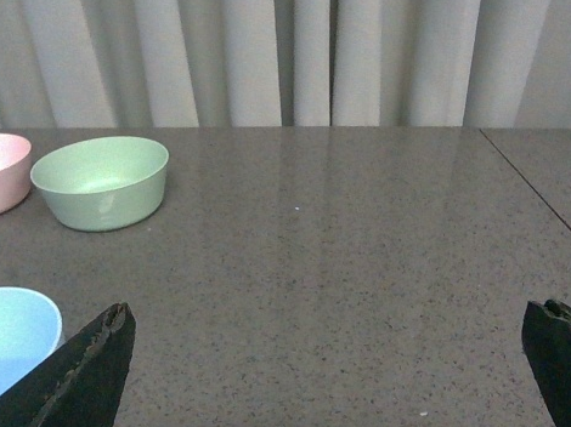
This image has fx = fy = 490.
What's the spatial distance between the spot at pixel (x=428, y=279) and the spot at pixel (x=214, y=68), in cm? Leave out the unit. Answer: 41.6
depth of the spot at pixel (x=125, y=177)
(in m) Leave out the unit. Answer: 0.500
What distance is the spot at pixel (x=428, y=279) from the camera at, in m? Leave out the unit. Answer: 0.367
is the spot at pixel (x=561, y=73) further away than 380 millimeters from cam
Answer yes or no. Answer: Yes.
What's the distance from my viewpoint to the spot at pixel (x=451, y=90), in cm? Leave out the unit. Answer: 62.1
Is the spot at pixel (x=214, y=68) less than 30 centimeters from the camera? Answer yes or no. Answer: No.
